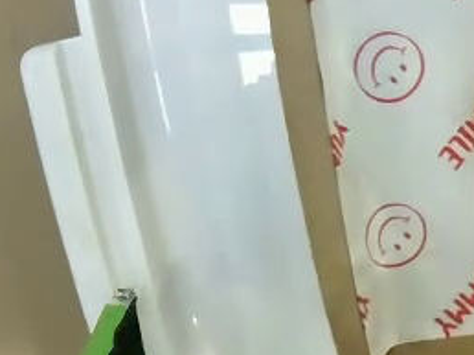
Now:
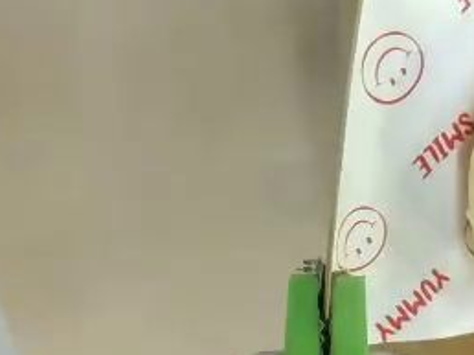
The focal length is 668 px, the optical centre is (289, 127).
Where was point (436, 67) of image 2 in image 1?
moved
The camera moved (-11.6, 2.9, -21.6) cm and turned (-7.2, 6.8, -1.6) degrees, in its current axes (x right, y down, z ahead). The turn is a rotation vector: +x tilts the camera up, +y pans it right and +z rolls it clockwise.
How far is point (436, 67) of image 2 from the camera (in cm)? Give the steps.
Match in image 1: it moved, so can't triangulate
Depth ~ 16.3 cm
